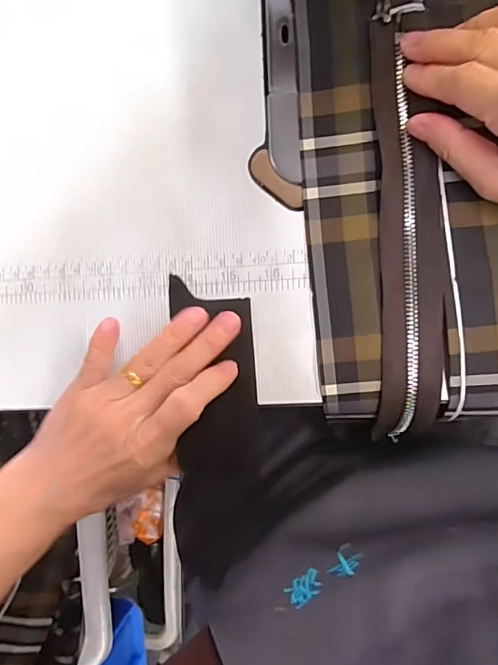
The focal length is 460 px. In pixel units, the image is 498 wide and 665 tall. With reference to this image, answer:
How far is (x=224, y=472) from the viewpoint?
396 millimetres

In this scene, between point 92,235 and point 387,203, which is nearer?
point 387,203

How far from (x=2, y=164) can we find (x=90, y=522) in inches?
11.46

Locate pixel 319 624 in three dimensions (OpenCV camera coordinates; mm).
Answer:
(28, 118, 183)

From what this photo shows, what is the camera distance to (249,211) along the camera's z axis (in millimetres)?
268

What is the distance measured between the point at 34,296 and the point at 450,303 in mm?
242

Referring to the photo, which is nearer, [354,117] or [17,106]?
[354,117]

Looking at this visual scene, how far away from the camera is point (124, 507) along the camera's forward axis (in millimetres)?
875

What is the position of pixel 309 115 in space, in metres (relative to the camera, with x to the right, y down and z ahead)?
(0.034, -0.121, 0.260)

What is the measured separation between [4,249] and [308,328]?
0.195 meters

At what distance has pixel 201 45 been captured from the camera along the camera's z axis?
0.271 meters

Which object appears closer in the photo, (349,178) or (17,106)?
(349,178)

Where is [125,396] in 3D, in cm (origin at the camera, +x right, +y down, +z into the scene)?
(-6.8, 3.5, 25.1)

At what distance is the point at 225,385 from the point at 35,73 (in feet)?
0.729

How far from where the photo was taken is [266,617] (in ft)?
0.645

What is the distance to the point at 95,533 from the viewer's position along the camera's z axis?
15.59 inches

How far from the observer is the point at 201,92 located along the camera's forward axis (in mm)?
271

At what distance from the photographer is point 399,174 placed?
251mm

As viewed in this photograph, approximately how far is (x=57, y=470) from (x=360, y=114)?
25.8 centimetres

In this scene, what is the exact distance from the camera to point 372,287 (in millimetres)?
253

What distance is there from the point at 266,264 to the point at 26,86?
0.184m
